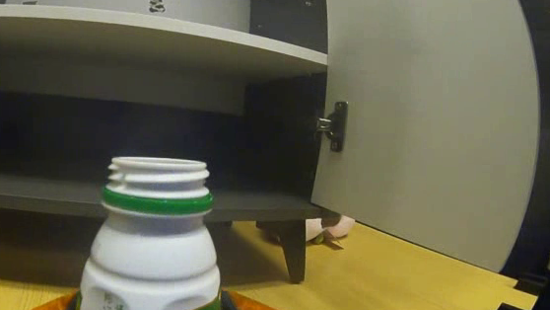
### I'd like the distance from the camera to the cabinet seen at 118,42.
30.4 cm

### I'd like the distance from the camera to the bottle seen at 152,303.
8.3 cm

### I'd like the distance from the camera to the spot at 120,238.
8.7 cm

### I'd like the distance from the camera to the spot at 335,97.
36.3 cm

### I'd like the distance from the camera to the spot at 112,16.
23.7 cm

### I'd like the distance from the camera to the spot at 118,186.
8.8 cm

